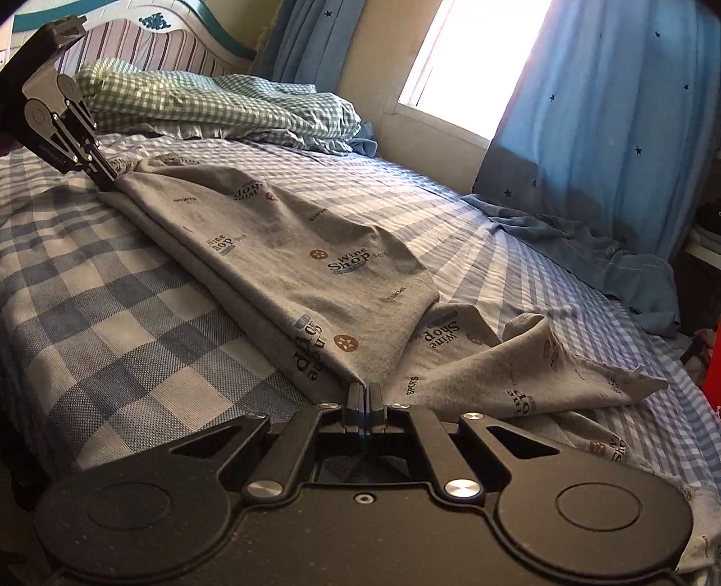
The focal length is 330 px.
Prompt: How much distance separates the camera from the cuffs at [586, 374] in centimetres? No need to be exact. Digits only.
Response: 31

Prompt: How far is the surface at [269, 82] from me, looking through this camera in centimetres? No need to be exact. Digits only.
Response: 103

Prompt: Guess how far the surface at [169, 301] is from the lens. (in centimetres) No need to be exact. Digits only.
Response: 19

